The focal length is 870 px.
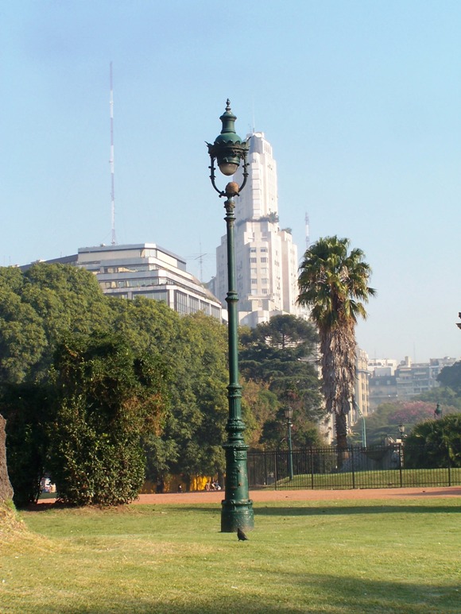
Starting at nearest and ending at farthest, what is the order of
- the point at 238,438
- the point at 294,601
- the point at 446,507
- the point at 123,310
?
1. the point at 294,601
2. the point at 238,438
3. the point at 446,507
4. the point at 123,310

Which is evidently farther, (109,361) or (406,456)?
(406,456)

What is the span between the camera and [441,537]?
43.9ft

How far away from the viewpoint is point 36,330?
2160 inches

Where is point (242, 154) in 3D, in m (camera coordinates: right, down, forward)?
(0.20, -2.60, 14.77)

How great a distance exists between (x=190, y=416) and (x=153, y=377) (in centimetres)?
2915

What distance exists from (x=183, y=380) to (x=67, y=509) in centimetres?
3253

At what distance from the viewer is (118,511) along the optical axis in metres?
19.8

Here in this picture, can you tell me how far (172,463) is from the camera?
49406mm

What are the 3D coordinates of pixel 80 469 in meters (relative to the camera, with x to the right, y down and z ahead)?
(-3.40, 3.68, 19.66)

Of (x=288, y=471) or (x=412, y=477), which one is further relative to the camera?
(x=288, y=471)

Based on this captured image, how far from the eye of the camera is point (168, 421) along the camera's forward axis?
47875 mm

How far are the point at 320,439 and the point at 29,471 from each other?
1907 inches

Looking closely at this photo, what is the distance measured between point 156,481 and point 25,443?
29875 millimetres

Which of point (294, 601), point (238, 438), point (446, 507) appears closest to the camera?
point (294, 601)

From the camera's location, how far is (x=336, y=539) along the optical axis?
12.7 m

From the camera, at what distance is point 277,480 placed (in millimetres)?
38812

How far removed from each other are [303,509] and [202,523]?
15.3 feet

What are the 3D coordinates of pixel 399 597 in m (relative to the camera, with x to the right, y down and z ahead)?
(1.51, 2.59, 7.72)

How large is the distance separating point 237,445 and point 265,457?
21.9 metres

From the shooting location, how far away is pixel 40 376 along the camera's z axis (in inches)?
2026

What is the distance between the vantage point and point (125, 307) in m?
61.2
